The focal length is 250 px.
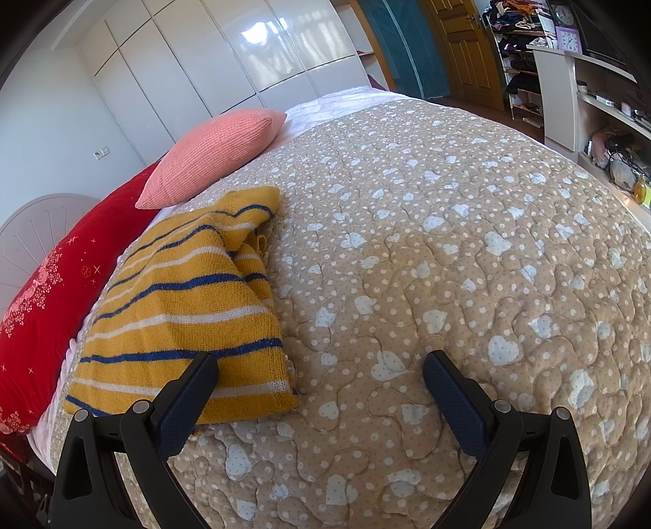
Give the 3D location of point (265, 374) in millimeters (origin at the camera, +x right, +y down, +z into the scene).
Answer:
(-24, 42, 104)

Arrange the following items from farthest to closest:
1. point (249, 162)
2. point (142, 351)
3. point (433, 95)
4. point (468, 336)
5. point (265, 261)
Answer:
point (433, 95) > point (249, 162) > point (265, 261) > point (142, 351) > point (468, 336)

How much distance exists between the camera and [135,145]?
5.060 feet

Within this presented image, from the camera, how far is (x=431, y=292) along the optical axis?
0.119m

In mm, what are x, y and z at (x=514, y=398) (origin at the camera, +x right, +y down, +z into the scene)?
(77, 47, 68)

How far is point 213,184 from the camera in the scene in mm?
498

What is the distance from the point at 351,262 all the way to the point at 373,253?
0.015 metres

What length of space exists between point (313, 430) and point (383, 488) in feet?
0.135

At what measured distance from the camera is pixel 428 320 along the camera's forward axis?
111 millimetres

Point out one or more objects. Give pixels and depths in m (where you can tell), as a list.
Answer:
- wooden door (464, 45)
- sweater (183, 309): 0.122 m

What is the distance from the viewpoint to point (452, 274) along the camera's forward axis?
120 mm

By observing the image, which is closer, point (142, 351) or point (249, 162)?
point (142, 351)

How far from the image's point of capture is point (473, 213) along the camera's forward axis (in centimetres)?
13.8

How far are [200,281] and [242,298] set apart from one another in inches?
1.10

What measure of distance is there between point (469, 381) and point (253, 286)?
0.121m

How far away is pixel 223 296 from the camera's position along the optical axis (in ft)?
0.403

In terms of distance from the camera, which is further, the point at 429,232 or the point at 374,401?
the point at 429,232

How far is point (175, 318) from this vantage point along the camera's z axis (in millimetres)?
120
